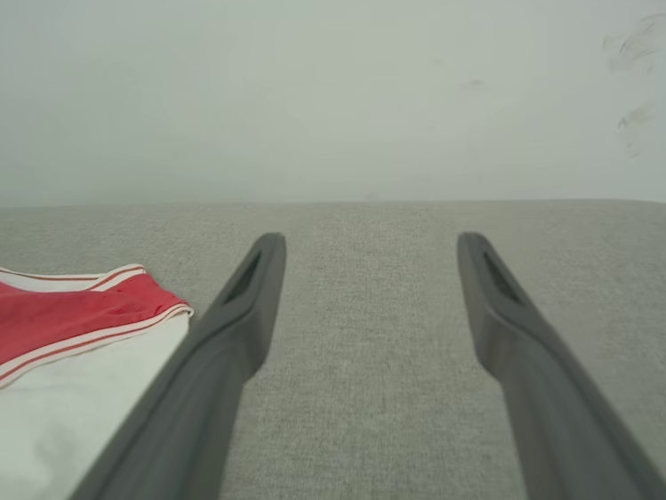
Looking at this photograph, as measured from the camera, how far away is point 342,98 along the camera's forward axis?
0.545 metres

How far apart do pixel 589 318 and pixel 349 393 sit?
0.154 m

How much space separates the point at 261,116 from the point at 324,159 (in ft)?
0.328

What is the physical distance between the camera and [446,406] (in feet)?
0.699

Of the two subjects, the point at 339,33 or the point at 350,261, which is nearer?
the point at 350,261

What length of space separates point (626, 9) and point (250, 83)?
0.458 m

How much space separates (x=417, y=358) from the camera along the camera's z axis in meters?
0.239

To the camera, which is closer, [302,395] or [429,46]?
[302,395]

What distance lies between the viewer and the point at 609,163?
0.547 metres

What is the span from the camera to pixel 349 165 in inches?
23.39

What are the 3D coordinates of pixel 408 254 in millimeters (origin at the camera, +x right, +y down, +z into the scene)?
(57, 3, 323)

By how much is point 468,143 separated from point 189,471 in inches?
22.00

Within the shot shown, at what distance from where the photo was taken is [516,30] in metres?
0.477

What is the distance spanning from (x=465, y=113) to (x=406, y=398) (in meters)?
0.426

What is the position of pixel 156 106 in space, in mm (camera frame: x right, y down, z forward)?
(-232, -191, 579)

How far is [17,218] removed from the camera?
444mm

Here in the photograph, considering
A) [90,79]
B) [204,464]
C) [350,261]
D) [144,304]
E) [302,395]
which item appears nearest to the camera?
[204,464]

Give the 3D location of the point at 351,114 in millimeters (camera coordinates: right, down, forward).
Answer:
(25, -177, 555)

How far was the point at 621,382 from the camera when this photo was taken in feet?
0.707

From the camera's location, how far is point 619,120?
517 mm

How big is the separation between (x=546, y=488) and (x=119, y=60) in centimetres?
63.8

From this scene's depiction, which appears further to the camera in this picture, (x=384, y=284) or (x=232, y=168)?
(x=232, y=168)

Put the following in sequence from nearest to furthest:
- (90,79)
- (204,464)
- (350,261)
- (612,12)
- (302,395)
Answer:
1. (204,464)
2. (302,395)
3. (350,261)
4. (612,12)
5. (90,79)
